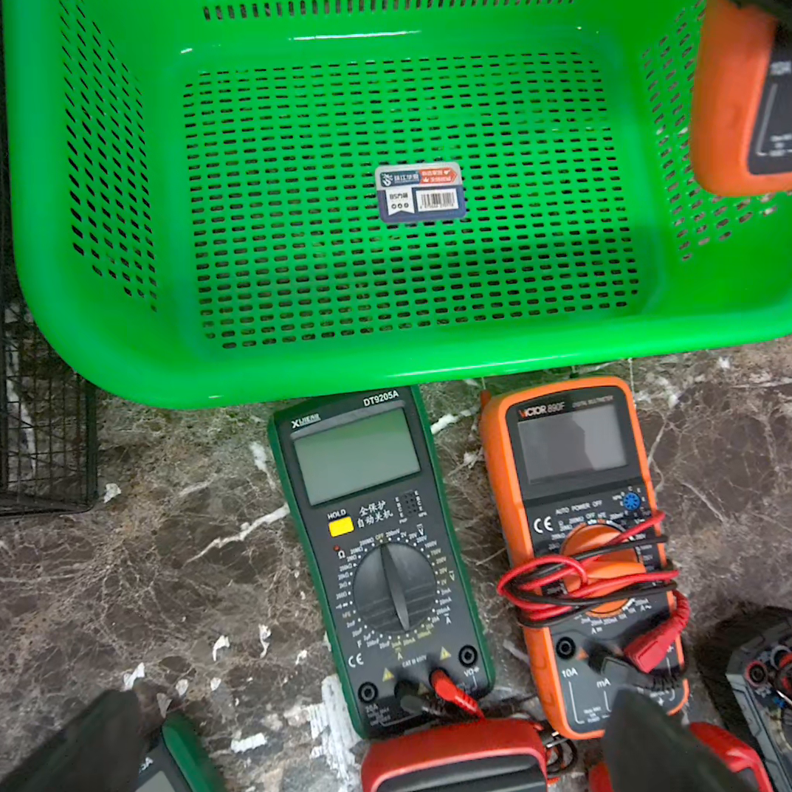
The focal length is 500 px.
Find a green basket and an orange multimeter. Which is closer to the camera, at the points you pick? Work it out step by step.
Green basket: at (207, 119), depth ≈ 30.5 cm
Orange multimeter: at (601, 609), depth ≈ 25.4 cm
Depths: 25.4 < 30.5
Closer to the camera: orange multimeter
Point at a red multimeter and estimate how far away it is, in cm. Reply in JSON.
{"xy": [453, 784], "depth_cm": 22.6}
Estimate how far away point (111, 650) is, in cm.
27.2
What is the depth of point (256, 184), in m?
0.304
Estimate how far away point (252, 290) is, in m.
0.293
